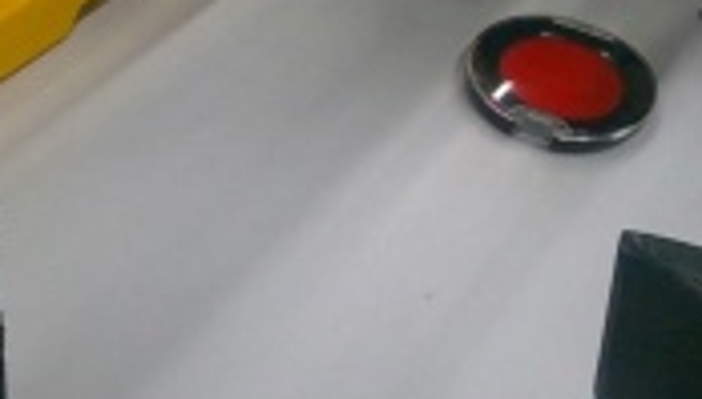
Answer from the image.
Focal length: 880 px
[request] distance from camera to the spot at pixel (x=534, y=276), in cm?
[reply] I'd say 26.0 centimetres.
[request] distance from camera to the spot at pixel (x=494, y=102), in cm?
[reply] I'd say 29.4 centimetres.
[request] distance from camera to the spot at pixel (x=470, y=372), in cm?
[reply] I'd say 23.5 centimetres.
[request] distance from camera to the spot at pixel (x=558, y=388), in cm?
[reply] I'd say 23.6 centimetres.
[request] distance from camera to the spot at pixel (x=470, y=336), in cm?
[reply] I'd say 24.2 centimetres.
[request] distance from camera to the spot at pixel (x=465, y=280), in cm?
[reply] I'd say 25.5 centimetres.
